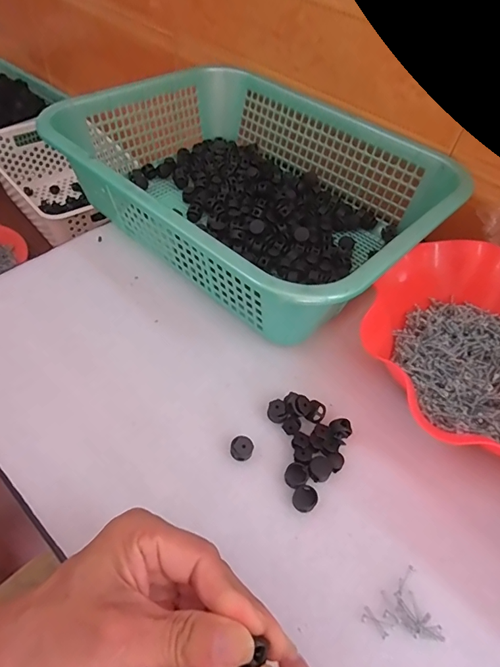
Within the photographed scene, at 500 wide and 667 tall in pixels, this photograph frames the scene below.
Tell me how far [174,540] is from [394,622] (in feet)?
0.509

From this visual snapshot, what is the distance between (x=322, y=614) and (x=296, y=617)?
1.7 centimetres

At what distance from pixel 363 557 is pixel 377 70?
18.75 inches

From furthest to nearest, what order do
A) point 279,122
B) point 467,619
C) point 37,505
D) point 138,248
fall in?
1. point 279,122
2. point 138,248
3. point 37,505
4. point 467,619

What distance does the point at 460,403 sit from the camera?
1.121 feet

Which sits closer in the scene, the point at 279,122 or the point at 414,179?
the point at 414,179

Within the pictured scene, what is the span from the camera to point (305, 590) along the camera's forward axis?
273 millimetres

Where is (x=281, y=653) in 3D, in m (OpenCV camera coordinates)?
(0.015, 0.148, 0.195)

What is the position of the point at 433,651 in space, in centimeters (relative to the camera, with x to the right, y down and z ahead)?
(11.0, 19.1, 25.3)

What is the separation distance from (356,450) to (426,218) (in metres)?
0.208

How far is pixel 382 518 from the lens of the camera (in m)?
0.304

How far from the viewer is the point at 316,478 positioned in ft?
1.019

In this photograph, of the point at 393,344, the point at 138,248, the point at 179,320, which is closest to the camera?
the point at 393,344

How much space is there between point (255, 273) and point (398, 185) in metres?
0.280

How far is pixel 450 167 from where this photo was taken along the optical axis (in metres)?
0.438

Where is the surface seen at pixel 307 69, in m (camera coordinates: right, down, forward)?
(0.071, -0.324, 0.515)

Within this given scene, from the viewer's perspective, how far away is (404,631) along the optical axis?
258 mm

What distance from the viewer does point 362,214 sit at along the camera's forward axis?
0.510 metres

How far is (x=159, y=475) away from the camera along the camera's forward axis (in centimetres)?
31.4

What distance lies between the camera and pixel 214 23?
58.0 centimetres

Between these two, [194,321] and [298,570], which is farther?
[194,321]

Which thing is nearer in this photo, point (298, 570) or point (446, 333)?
point (298, 570)

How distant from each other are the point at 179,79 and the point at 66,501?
50.6 centimetres
